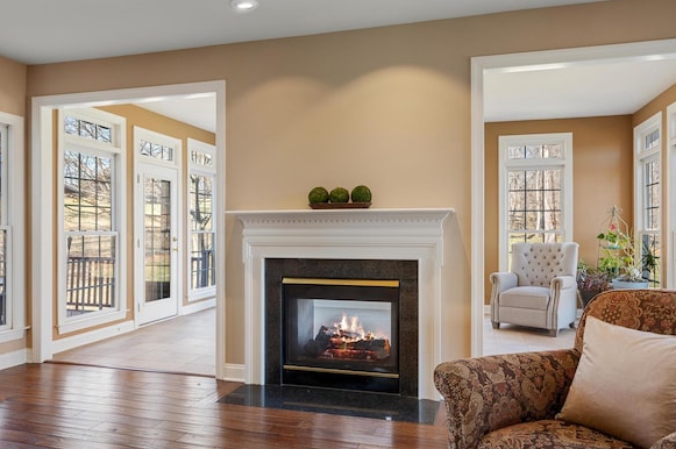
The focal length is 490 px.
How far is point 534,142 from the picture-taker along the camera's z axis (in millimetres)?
6748

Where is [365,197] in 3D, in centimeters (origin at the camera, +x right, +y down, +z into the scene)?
(19, -19, 340)

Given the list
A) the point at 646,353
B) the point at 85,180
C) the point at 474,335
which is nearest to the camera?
the point at 646,353

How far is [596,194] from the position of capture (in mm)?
6584

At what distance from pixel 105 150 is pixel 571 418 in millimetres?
5191

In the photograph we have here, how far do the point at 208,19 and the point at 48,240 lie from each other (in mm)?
2563

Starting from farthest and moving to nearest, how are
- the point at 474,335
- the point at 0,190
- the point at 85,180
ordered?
1. the point at 85,180
2. the point at 0,190
3. the point at 474,335

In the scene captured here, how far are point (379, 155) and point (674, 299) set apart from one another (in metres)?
2.08

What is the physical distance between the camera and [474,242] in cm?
334

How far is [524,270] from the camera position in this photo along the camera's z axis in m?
6.31

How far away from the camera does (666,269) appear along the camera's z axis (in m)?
5.38

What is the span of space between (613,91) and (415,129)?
128 inches

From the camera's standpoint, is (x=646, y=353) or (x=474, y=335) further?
(x=474, y=335)

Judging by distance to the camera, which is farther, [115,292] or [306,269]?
[115,292]

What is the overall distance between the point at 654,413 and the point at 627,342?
0.27 meters

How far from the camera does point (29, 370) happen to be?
4114mm

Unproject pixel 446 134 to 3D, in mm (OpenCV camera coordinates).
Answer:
(749, -623, 3391)

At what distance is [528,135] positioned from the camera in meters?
6.74

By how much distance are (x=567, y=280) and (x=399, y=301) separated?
3.14m

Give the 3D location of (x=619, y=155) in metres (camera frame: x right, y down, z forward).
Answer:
(3.74, -0.92, 6.49)

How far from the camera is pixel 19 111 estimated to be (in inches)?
172

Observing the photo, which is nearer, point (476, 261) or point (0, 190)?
point (476, 261)

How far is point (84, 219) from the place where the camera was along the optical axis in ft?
17.0
